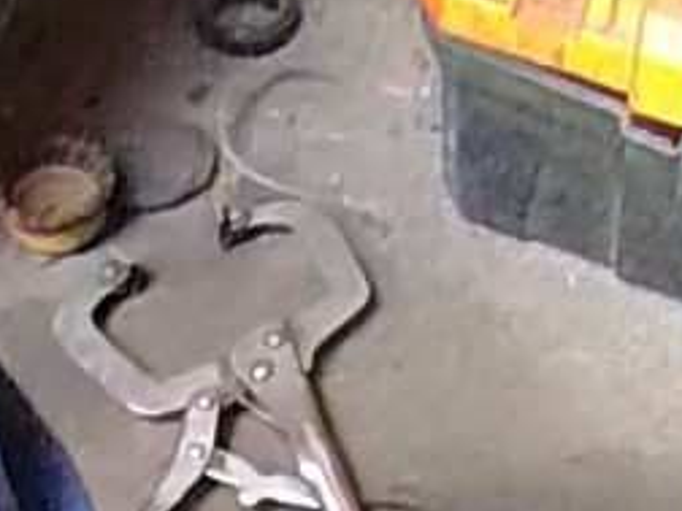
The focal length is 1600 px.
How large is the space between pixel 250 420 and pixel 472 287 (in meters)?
0.166

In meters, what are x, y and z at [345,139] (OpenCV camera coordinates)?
(0.003, -0.071, 0.987)

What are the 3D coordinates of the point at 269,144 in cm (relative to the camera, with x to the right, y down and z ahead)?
(-4.3, -6.8, 99.4)

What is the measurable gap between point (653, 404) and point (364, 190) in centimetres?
22.2

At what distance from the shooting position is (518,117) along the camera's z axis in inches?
32.78

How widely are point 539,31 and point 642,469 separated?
232 mm

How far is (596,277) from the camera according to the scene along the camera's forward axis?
90.5 centimetres

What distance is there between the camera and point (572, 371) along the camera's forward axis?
0.868 metres

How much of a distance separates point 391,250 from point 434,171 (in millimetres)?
61

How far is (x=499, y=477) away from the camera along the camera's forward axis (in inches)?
31.73

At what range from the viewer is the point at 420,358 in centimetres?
83.8

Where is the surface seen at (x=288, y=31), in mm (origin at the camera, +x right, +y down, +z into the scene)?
(-33, -145, 1042)

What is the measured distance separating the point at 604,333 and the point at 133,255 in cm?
27.0

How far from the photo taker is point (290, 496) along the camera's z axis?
80.0cm

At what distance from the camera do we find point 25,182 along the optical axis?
91.4 cm

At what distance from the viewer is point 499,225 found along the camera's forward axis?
924 mm

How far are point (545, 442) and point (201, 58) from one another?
0.362m

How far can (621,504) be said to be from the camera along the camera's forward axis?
806 mm
